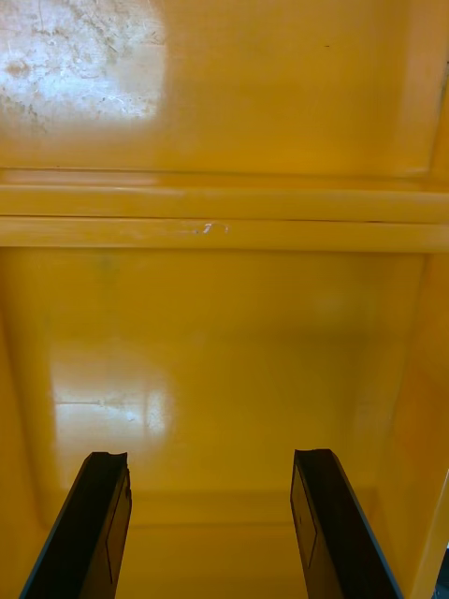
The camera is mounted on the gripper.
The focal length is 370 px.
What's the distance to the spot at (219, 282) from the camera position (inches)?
Depth: 10.1 inches.
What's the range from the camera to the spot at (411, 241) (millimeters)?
Somewhere near 186 millimeters.
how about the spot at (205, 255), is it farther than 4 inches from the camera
yes
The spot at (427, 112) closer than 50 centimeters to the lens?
yes
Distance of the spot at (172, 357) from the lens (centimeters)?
Depth: 27.5 centimeters.
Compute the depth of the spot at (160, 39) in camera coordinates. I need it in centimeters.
The spot at (160, 39) sits about 20.9 centimeters away.
